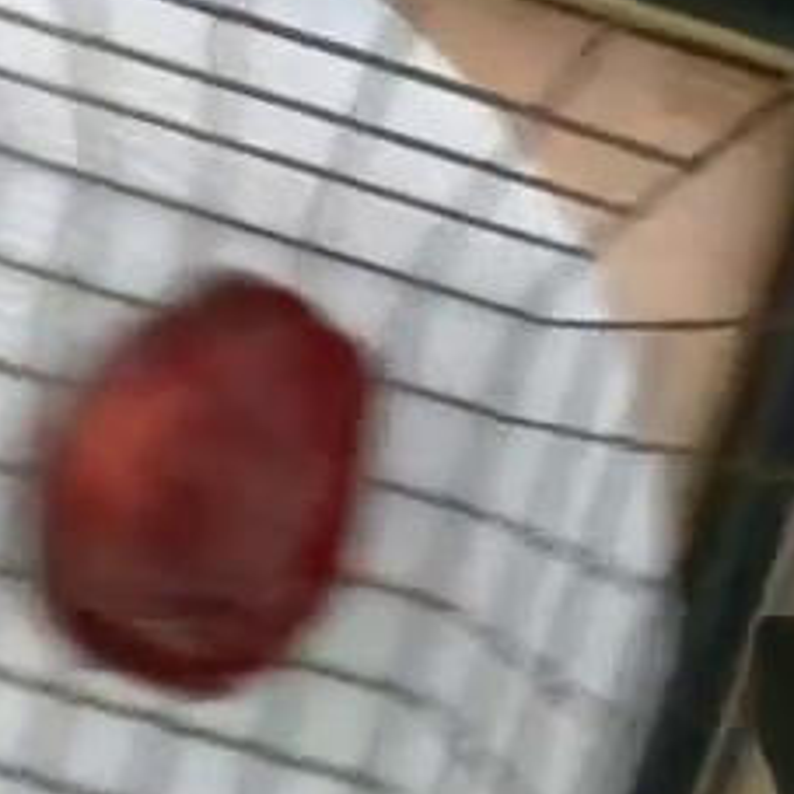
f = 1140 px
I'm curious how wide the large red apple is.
Approximately 0.064 meters.
